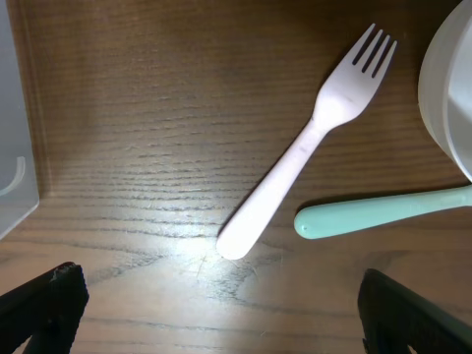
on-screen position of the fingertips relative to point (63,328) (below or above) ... Above
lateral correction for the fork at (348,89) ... Right
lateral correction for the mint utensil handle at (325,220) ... Right
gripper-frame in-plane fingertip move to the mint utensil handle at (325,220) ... Right by 6.7 centimetres, then down by 3.7 centimetres
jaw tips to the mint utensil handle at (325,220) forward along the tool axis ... 9.8 centimetres
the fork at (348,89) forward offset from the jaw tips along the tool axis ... 9.9 centimetres
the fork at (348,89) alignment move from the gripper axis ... Right by 6.8 centimetres, then up by 4.3 centimetres
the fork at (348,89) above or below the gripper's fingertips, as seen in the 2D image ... Above
